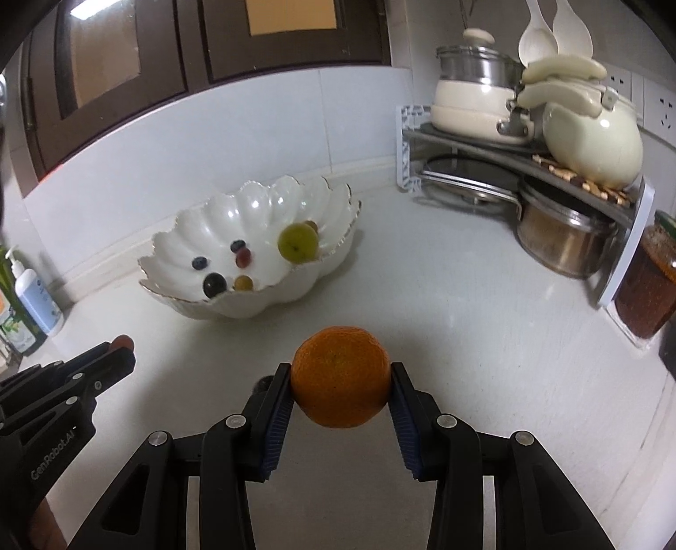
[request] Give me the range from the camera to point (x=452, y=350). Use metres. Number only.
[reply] 0.219
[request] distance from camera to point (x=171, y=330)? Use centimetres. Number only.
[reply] 27.3
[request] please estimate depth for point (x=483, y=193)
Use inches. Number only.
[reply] 13.5
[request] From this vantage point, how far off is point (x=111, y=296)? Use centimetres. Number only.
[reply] 34.5
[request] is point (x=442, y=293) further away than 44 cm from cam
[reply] No
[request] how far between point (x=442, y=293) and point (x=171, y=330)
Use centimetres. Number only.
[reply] 31.2
